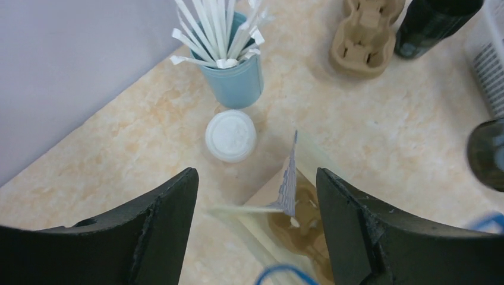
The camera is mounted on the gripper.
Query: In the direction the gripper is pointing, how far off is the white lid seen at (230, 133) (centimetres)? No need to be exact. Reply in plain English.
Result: The approach-axis offset between the TCP and the white lid seen at (230, 133) is 23 cm.
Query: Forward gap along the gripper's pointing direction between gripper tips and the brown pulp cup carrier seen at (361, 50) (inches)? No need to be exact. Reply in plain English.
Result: Measured along the approach axis, the fingertips are short of the brown pulp cup carrier seen at (361, 50) by 15 in.
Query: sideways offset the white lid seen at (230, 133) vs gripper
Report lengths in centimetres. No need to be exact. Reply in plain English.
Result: Relative to the jaws, the side-to-side position of the white lid seen at (230, 133) is 5 cm to the left.
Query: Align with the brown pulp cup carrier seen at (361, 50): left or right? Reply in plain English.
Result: The brown pulp cup carrier seen at (361, 50) is positioned to the gripper's right.
